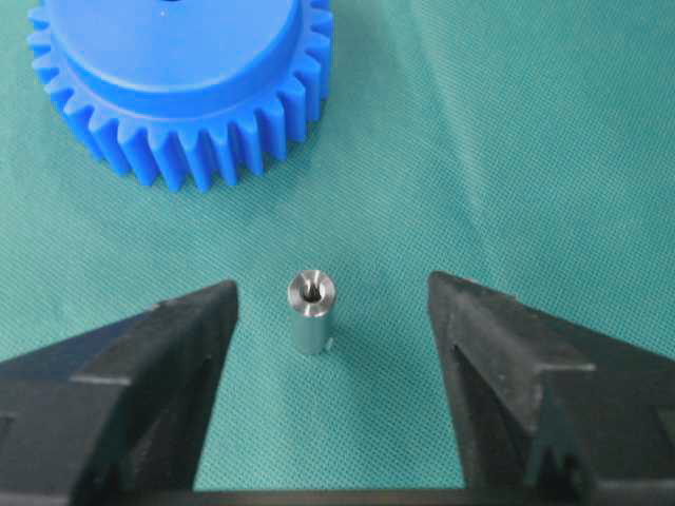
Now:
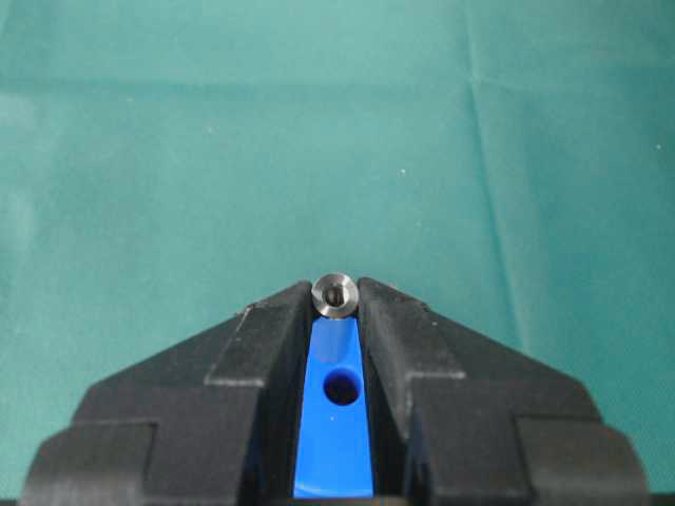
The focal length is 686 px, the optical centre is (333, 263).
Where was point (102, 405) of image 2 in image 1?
on the gripper
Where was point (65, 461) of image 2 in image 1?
on the gripper
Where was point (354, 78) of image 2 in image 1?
out of view
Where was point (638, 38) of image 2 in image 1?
out of view
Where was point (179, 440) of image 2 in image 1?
on the gripper
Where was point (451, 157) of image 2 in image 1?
out of view
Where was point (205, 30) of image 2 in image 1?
out of view
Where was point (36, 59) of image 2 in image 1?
out of view
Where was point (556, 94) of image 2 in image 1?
out of view
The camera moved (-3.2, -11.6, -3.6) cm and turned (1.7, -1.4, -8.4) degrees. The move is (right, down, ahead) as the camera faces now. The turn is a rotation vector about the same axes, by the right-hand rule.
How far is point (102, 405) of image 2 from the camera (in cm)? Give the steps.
In image 1: it moves with the camera, so can't triangulate
Depth by eye ≈ 8.3 cm
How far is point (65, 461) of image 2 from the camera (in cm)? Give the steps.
In image 1: it moves with the camera, so can't triangulate
Depth by eye ≈ 7.3 cm
